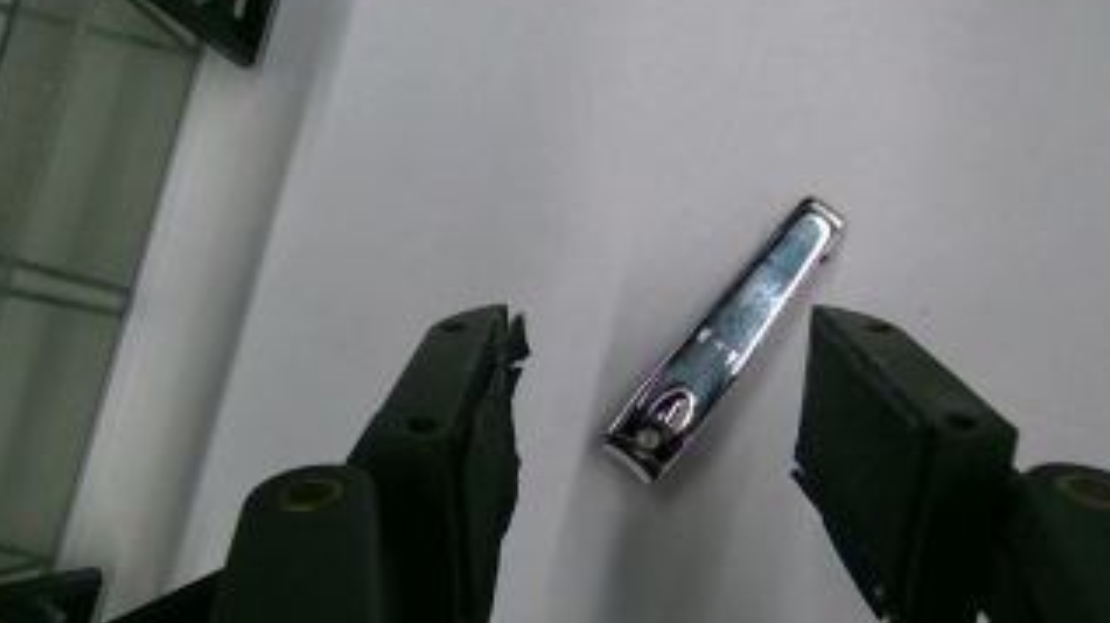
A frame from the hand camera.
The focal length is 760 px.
Query: Could you tell me how long the nail clipper is in the real world, in inches? Roughly is fine. Number only.
Result: 2
Query: What's the distance to the nail clipper from the camera position, in inches? Roughly is fine. Number only.
Result: 5
